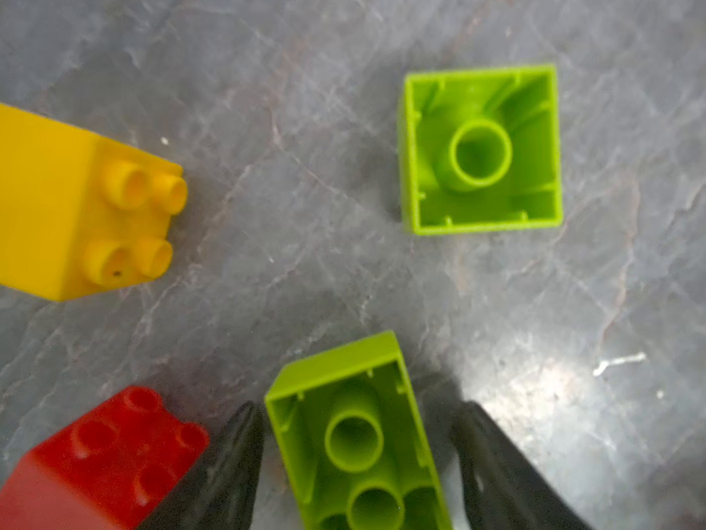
> Leave the leftmost of the two items and take the other. Which one gets taken, the green square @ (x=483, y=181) or the yellow brick @ (x=19, y=199)?
The green square
> For an observer opposite the camera and looking at it, does the yellow brick @ (x=19, y=199) appear to the right of the green square?
Yes
